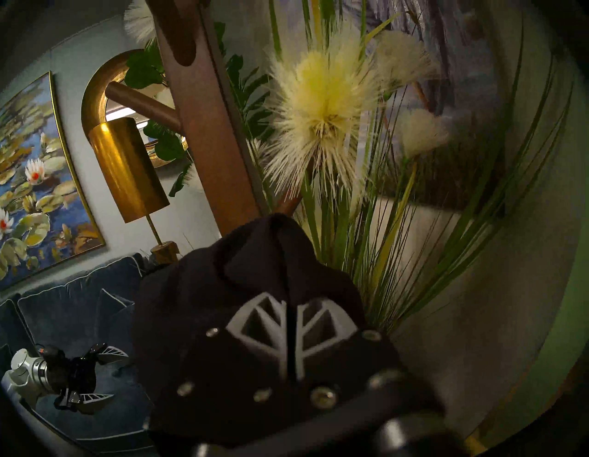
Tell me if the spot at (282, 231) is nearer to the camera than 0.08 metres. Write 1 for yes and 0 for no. 0
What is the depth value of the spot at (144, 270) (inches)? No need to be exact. 47 inches or so.
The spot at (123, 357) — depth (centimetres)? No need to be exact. About 35 centimetres.
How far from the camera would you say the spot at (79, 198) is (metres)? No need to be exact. Estimated at 1.22 metres.
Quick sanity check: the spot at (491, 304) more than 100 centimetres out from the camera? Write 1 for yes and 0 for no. 0
